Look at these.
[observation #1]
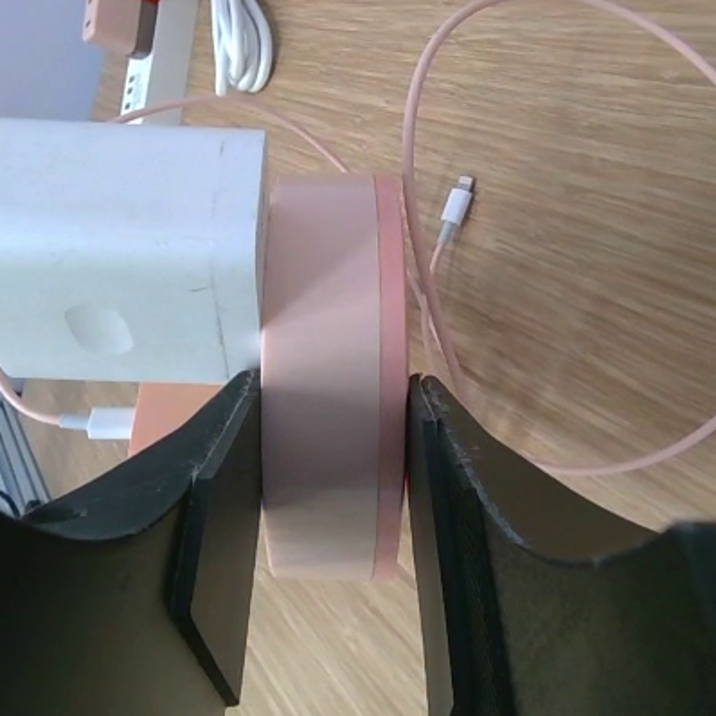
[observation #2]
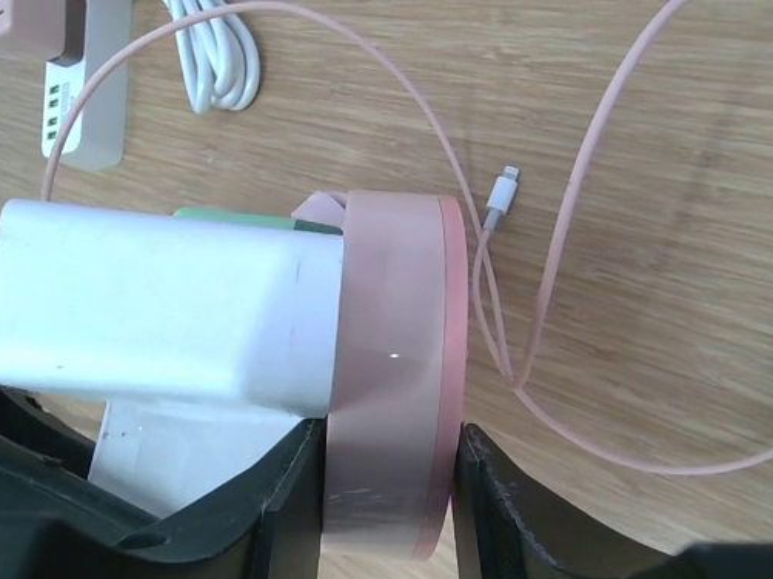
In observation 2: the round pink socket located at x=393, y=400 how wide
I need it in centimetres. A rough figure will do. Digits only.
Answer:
3
